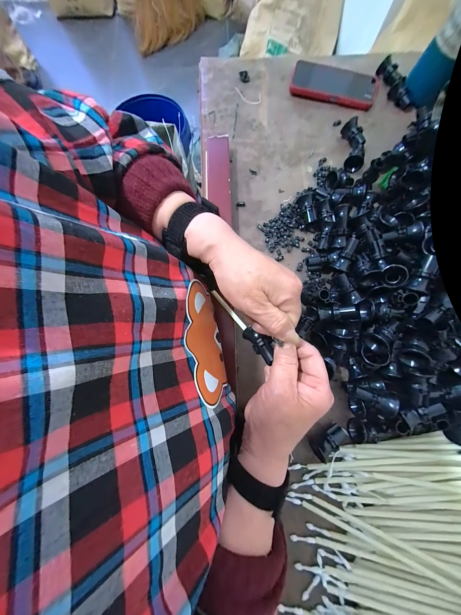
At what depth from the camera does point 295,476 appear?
27.2cm

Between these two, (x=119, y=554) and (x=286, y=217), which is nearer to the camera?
(x=119, y=554)

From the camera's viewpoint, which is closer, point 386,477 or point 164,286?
point 164,286

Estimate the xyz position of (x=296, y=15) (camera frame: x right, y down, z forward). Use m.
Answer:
(0.334, -1.478, 1.020)

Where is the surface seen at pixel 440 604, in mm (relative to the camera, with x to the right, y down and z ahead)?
(222, 313, 212)

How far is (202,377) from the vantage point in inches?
7.63

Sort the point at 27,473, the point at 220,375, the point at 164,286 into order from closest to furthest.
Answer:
the point at 27,473 < the point at 164,286 < the point at 220,375

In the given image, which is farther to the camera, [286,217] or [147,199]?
[286,217]

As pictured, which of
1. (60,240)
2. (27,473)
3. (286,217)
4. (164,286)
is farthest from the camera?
(286,217)

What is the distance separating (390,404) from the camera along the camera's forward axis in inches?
9.76

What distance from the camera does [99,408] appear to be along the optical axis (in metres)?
0.122

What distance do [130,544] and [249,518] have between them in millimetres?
114

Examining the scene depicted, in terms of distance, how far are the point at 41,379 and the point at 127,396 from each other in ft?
0.171

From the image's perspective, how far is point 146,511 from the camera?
12.0cm

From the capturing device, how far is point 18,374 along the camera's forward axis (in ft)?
0.309

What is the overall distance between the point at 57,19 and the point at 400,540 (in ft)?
9.148

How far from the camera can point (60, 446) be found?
10.2cm

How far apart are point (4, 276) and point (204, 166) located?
0.407 m

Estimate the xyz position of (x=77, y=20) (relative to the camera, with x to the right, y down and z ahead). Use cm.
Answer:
(-104.3, -195.8, 137.4)

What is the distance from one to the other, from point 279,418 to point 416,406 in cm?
19.8

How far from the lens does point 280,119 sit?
0.395m

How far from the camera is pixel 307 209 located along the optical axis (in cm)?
33.0

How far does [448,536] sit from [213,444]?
0.299 metres
